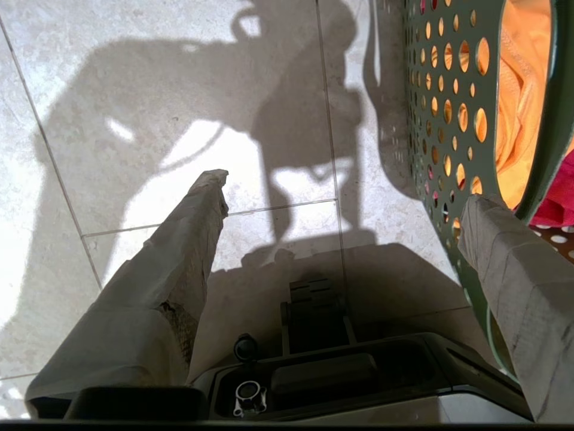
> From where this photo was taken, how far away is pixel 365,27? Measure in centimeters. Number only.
46.2
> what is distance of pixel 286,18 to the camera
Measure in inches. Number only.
17.8
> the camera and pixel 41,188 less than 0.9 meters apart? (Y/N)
Y.
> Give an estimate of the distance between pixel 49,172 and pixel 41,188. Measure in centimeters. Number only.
2.4
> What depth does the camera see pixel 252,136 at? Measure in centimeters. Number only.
49.2
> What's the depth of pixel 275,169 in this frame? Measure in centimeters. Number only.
51.0
